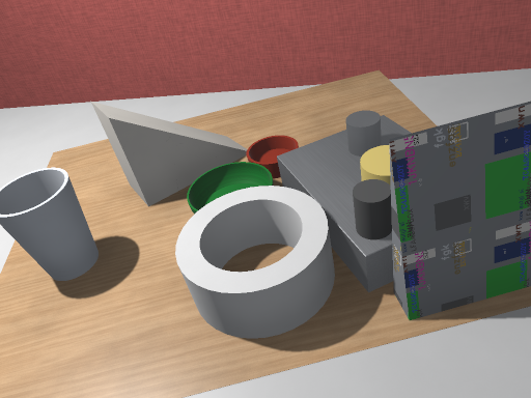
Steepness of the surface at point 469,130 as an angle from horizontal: 79 deg
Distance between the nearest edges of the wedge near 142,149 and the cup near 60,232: 5.6 cm
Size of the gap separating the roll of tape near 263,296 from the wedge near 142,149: 10.9 cm
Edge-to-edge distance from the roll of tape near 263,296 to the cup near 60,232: 9.9 cm
